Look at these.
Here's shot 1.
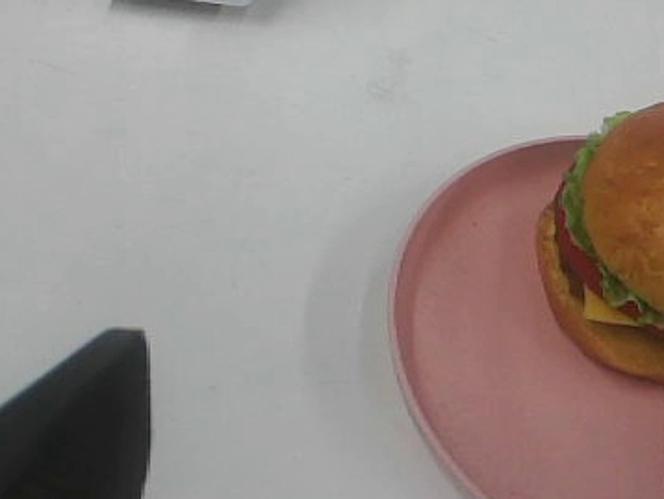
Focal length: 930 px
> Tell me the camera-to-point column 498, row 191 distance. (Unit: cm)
42.3
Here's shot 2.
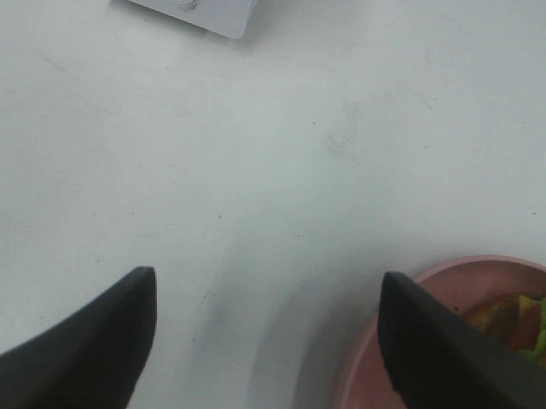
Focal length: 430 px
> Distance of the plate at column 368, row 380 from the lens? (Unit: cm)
21.7
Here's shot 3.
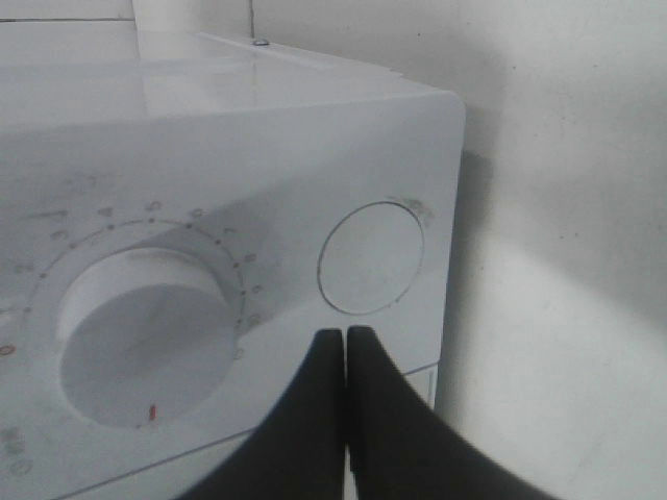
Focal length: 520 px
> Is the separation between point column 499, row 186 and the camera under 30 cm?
Yes
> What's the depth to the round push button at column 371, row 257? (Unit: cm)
14.9
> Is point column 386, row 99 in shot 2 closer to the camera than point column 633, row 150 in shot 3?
No
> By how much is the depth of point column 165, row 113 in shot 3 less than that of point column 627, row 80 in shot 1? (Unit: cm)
37.5
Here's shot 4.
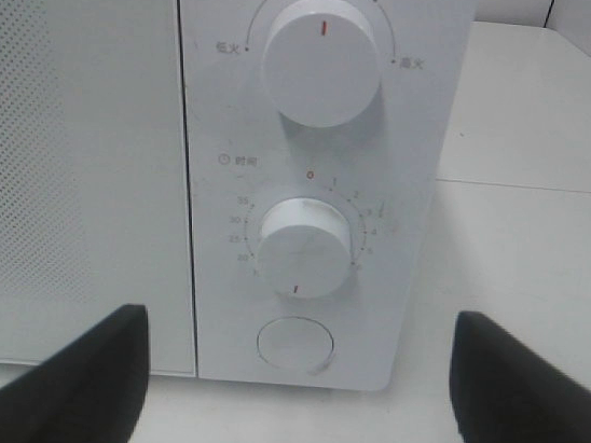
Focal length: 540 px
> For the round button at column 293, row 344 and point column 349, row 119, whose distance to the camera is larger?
round button at column 293, row 344
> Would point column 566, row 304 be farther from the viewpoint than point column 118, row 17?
Yes
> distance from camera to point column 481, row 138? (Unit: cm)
55.3
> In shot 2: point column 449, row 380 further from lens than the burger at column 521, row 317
No
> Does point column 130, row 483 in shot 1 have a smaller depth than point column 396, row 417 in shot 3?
No
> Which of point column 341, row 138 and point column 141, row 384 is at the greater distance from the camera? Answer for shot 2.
point column 341, row 138
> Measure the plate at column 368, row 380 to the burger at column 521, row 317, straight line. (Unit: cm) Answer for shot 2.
8.1
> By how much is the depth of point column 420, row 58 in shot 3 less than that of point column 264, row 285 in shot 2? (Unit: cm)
4.5
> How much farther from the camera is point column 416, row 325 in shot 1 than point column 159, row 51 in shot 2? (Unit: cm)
12.3
